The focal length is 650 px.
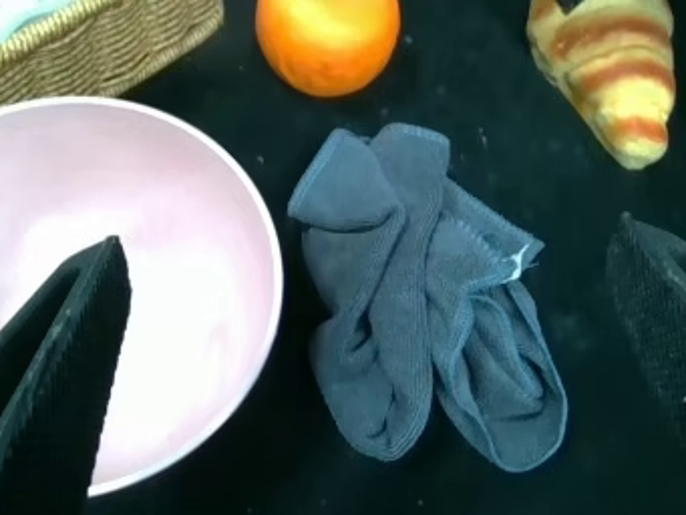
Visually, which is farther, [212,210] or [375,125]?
[375,125]

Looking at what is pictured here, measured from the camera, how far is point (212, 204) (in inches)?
10.34

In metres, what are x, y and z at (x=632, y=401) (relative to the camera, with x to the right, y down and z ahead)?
(0.135, 0.067, 0.307)

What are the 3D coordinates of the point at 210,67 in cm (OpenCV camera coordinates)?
(-7.1, -10.1, 34.4)

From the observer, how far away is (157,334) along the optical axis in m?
0.28

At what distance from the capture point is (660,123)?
0.35m

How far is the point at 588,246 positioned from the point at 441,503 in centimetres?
15.2

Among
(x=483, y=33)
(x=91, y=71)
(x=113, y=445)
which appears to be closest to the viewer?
(x=113, y=445)

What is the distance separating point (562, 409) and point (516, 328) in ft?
0.12

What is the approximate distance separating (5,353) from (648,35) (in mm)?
364

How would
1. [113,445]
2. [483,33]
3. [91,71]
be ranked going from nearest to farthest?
[113,445]
[91,71]
[483,33]

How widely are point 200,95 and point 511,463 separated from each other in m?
0.23

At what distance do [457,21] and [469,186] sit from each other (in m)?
0.11

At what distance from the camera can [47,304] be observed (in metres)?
0.09

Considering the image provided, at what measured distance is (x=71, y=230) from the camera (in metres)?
0.28

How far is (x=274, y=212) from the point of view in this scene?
0.32 metres

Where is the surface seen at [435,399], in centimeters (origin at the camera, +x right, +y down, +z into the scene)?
(4.1, 6.3, 28.9)

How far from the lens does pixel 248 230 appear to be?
0.25 metres

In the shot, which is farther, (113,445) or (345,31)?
(345,31)

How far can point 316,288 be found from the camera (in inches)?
11.26

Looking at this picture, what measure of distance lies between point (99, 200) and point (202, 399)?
0.10 m

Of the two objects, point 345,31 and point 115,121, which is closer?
point 115,121

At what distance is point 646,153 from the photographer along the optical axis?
1.156 ft
